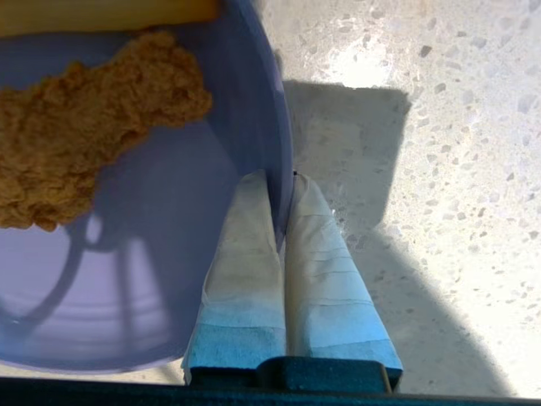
- Give the depth of the point at (121, 351) relative to the camera. Give it in centimetres.
- 16.2 cm.
- Give the depth of the point at (460, 208) relative to the camera. Give it in centimetres.
- 13.6 cm.
- Give the depth of the point at (235, 172) relative to the camera. Give it in centimetres.
- 13.5 cm.
- Give the depth of the point at (97, 48) relative to the camera. Give it in centimetres.
- 11.7 cm.
- Give the depth of the point at (428, 132) relative to the camera. Give it in centimetres.
- 12.3 cm.
- Give the depth of the point at (295, 114) relative to the camera. Give it in centimetres.
- 12.5 cm.
